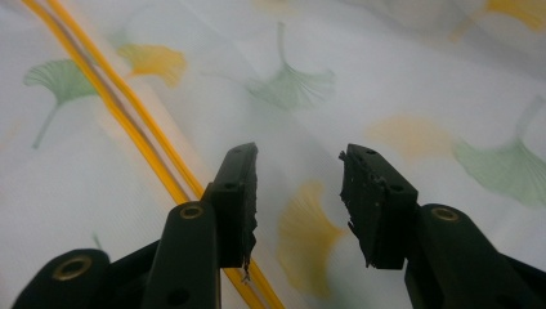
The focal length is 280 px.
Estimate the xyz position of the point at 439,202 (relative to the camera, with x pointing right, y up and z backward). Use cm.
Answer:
(10.1, -2.9, -16.9)

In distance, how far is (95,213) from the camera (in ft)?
0.514

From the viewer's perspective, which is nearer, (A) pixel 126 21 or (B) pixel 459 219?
(B) pixel 459 219

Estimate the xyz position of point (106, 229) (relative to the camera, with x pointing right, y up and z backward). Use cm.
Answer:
(-9.2, -4.2, -15.3)

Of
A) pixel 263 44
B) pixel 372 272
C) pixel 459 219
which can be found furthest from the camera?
pixel 263 44

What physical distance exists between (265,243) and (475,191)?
0.134 m

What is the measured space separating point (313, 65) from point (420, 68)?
82 mm

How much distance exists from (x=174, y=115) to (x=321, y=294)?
13.9cm

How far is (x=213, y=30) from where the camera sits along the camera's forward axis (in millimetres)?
217

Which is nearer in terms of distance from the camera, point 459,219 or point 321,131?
point 459,219

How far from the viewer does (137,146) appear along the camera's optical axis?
0.571 ft

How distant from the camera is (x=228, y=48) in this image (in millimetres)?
210

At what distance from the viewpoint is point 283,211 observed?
0.162m

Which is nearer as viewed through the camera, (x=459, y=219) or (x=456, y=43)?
(x=459, y=219)

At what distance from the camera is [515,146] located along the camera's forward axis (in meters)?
0.188

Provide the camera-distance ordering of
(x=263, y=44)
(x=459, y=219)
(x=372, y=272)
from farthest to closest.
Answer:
1. (x=263, y=44)
2. (x=372, y=272)
3. (x=459, y=219)

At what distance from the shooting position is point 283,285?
146 millimetres

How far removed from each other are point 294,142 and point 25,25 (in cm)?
22.1

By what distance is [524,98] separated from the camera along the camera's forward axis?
0.206m

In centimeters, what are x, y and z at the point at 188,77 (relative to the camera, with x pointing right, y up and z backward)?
(-5.9, 5.4, -19.7)

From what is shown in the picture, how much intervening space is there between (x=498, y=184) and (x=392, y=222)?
0.499 feet

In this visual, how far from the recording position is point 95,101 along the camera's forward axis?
186 mm

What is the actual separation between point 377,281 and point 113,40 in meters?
0.240
